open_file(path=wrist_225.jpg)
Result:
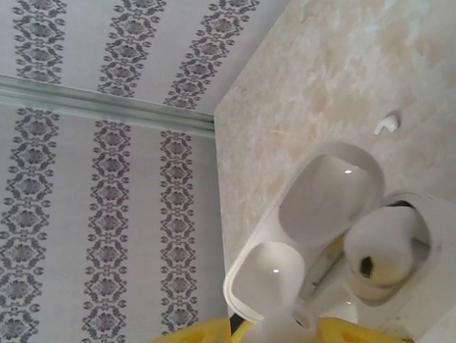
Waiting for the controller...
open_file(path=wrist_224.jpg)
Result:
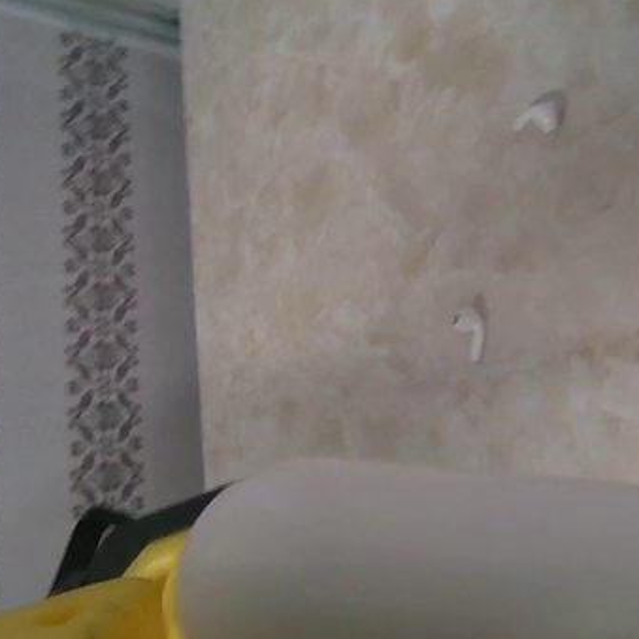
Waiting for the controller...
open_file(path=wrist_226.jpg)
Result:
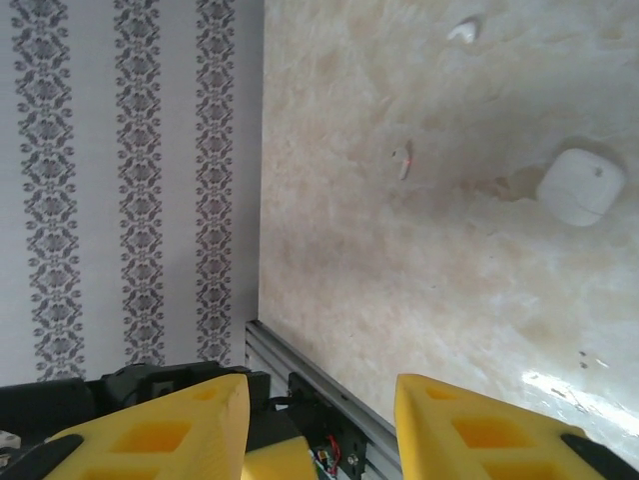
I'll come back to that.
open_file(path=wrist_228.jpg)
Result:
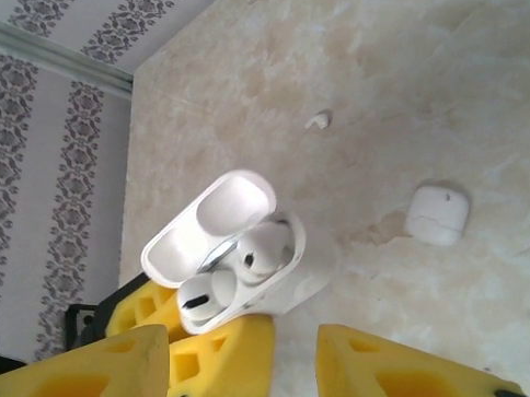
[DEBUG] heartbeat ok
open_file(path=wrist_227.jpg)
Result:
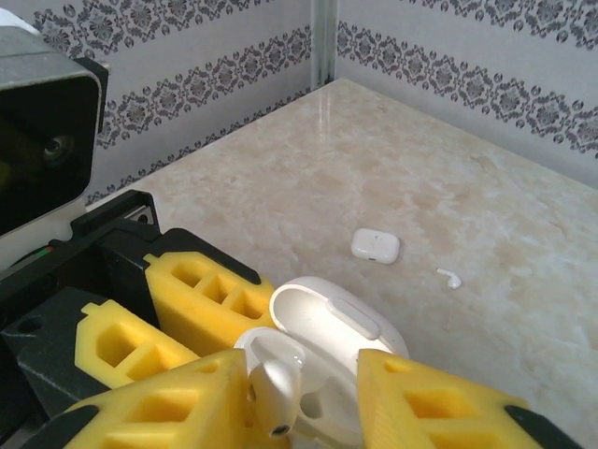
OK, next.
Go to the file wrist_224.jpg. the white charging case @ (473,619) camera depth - 7.2 centimeters
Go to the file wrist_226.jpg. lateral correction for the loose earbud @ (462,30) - 12.6 centimeters right
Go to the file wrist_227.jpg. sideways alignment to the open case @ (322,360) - 0.6 centimeters right
